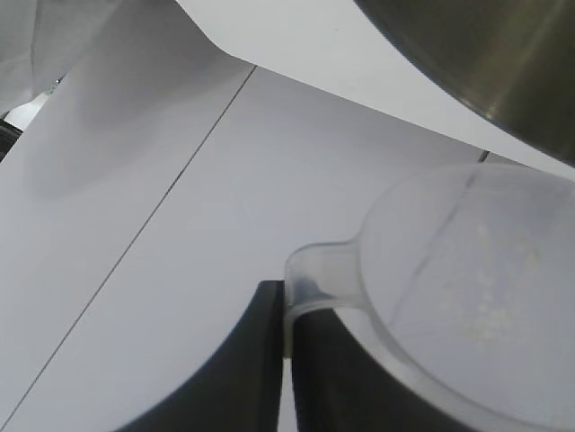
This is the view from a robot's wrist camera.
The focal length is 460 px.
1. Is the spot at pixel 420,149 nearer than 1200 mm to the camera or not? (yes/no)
Yes.
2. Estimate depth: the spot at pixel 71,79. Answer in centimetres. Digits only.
82.2
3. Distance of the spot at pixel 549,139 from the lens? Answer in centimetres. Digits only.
15.7
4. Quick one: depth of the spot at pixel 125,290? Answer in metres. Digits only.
0.655
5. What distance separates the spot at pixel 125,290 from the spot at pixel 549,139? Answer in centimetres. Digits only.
60.9
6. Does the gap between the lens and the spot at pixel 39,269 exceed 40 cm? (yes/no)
Yes.
